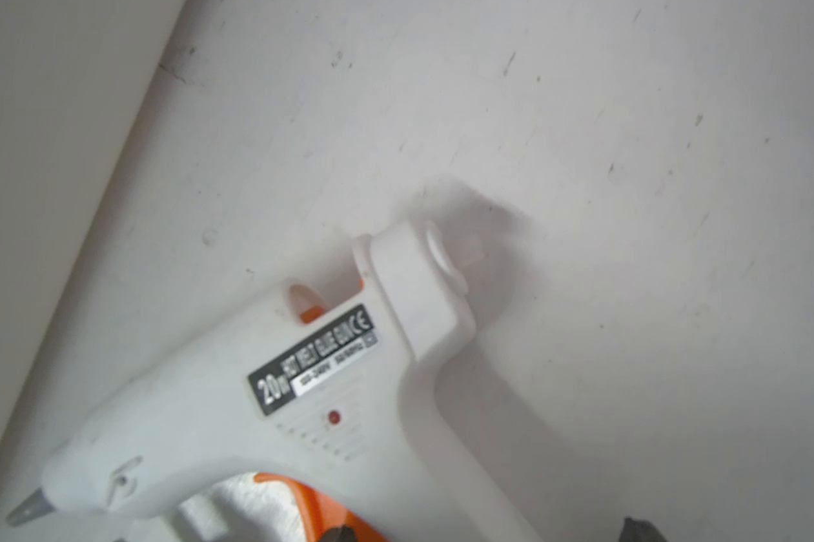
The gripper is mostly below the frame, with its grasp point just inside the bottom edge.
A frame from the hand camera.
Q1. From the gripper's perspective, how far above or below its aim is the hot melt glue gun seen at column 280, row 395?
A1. 3.3 cm up.

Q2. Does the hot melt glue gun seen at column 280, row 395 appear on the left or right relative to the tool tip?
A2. Left.

